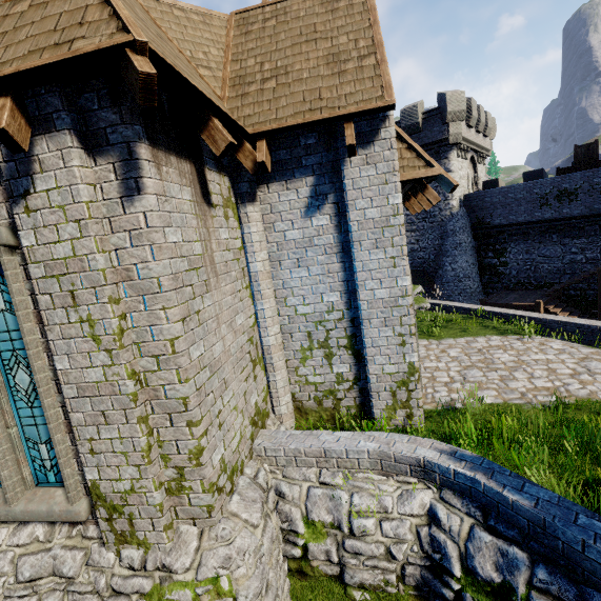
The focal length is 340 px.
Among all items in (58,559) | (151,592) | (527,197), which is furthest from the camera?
(527,197)

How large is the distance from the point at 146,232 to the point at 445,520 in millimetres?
5249

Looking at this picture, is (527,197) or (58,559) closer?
(58,559)

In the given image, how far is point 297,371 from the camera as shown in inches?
281

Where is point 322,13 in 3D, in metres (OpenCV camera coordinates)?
(0.45, -5.82, 6.62)

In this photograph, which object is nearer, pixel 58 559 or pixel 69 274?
pixel 69 274

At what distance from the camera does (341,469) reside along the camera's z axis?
555 cm

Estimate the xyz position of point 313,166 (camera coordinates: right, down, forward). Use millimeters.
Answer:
(244, -2516, 6223)

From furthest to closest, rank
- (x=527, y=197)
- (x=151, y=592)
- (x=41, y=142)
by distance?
(x=527, y=197)
(x=151, y=592)
(x=41, y=142)

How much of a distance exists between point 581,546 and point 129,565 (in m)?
5.26

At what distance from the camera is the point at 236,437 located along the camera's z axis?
5330mm

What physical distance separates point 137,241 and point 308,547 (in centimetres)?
497

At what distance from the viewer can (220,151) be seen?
4508 millimetres

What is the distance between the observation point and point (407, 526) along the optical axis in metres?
4.73

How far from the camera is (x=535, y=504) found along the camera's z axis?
387 centimetres

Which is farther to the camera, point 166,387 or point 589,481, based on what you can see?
point 589,481

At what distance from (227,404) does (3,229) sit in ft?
11.7

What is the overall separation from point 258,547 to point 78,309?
3889 mm

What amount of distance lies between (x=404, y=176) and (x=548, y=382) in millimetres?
5833

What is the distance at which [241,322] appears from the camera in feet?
19.8

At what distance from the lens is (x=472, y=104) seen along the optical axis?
23.0 metres

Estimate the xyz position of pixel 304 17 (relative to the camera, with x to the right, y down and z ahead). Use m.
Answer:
(0.09, -5.80, 6.70)

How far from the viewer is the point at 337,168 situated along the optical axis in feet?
20.2
